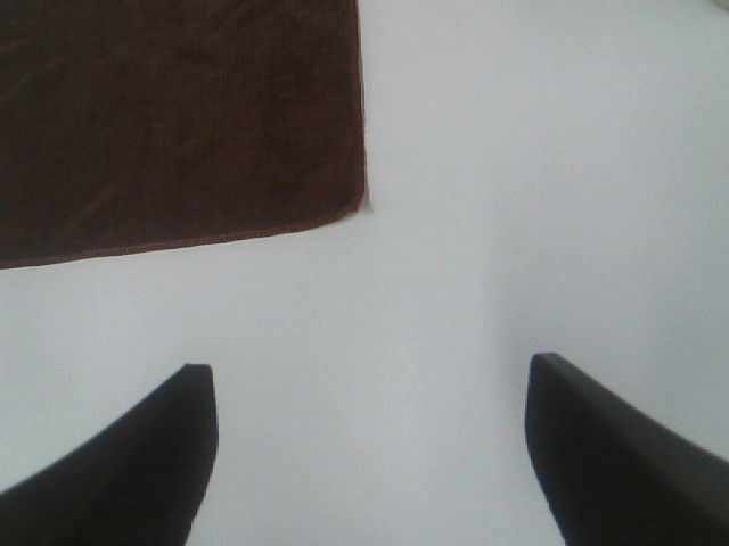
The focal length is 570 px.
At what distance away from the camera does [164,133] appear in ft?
1.216

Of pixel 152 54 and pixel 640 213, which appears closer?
pixel 640 213

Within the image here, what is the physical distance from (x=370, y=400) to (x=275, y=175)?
14.4cm

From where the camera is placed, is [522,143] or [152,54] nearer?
[522,143]

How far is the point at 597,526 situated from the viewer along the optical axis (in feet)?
0.298

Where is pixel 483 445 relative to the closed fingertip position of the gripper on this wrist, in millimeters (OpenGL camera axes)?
(58, -63, -159)

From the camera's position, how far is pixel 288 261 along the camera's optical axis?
0.331 m

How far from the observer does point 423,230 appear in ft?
1.022

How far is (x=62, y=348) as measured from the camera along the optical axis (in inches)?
14.24

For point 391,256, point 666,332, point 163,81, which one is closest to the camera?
point 666,332

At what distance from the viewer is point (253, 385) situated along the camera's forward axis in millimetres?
320

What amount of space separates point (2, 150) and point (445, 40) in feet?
1.040

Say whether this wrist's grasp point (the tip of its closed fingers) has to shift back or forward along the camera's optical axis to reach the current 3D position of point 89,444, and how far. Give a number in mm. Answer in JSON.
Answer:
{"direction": "back", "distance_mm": 33}

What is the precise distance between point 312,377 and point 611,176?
0.615 ft

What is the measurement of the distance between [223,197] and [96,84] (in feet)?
0.426

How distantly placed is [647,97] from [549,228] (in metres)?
0.083

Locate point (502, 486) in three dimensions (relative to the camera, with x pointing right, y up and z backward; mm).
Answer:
(66, -111, -273)

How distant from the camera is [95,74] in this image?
0.391 meters

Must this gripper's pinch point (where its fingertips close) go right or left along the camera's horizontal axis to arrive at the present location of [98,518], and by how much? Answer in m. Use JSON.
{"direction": "left", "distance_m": 0.033}

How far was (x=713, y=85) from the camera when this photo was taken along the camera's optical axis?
0.286m

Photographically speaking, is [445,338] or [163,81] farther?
[163,81]

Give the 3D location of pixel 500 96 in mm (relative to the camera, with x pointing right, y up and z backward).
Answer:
(75, 87, -316)

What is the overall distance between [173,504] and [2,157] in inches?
15.68

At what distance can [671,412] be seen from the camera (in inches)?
10.23

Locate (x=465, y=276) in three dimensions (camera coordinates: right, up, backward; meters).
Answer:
(0.053, -0.012, -0.299)

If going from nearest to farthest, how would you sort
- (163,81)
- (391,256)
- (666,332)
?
(666,332) < (391,256) < (163,81)

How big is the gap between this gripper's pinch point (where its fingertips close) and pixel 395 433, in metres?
0.183
